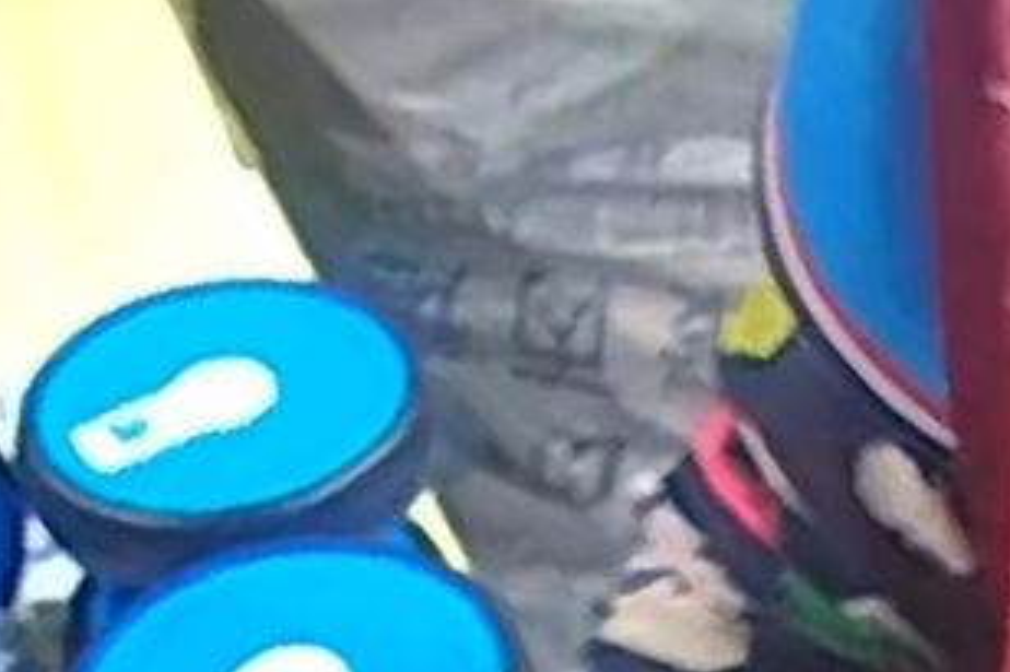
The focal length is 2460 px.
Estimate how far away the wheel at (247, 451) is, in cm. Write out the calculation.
Opposite edges: (16, 430), (430, 430)
Real span ~ 13.2 cm
Span in pixels = 430 - 16 = 414 px
Distance from the camera = focal length * real span / span in pixels = 2460 * 13.2 / 414 = 78.4 cm
